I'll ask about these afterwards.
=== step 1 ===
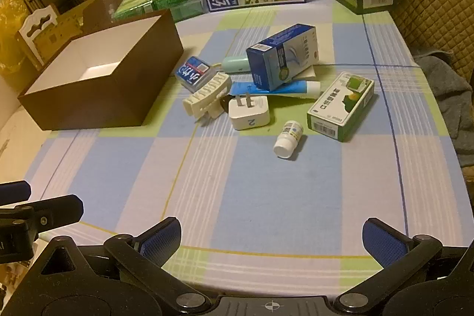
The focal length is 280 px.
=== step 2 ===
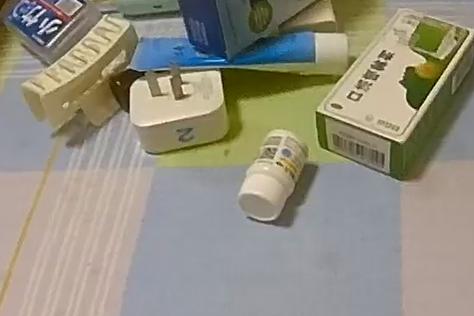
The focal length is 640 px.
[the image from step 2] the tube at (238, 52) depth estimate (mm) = 399
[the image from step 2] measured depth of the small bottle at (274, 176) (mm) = 345
